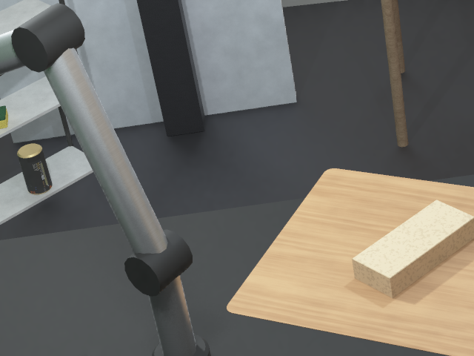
Q: the depth at the box at (413, 248)?
A: The camera is 1.75 metres from the box at (413, 248).
Q: Where along the depth axis is the spot at (75, 15), counting from the camera?
A: The depth is 1.48 metres.
Q: Q: distance between the box at (413, 248) and the spot at (367, 250)?
A: Straight line: 0.06 metres.
Q: Please tell me the depth of the spot at (109, 171) as seen from the camera.
A: 1.52 metres.
Q: farther from camera: the spot at (92, 215) than the spot at (367, 250)? (yes/no)
A: Yes
